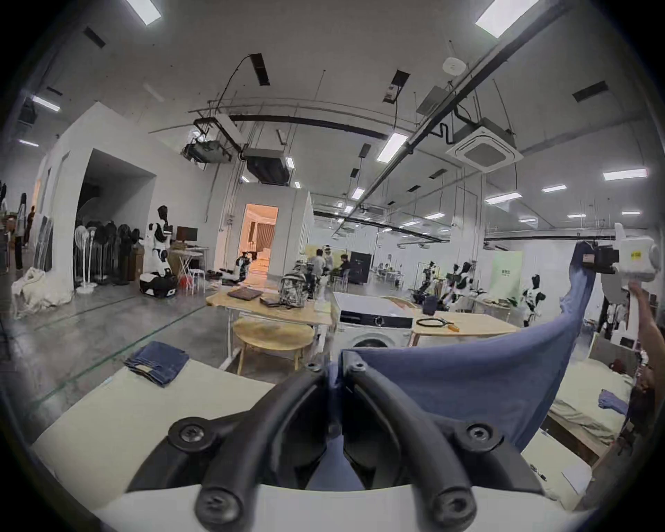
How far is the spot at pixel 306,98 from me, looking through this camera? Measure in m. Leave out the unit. 4.02
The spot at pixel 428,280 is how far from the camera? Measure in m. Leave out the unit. 6.33
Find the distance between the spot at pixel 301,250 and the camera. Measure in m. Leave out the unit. 6.69
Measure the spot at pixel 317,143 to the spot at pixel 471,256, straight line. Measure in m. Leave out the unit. 6.92
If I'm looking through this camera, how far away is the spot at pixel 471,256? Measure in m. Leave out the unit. 5.75
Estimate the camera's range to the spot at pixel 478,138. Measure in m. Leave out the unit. 1.99
